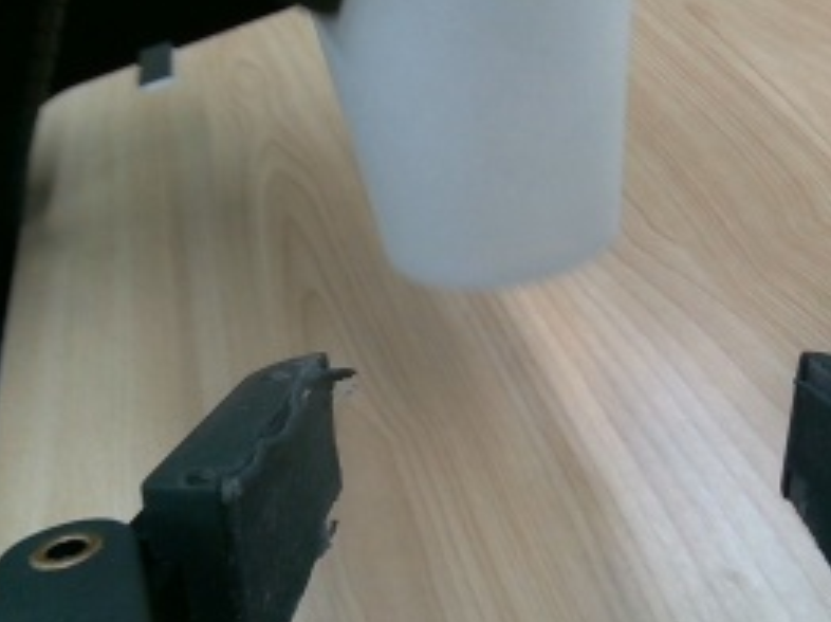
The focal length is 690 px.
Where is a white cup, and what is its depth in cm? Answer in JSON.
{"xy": [477, 65], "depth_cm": 12.5}
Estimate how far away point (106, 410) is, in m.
0.25
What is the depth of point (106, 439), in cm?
23.8
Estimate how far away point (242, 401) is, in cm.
8.6
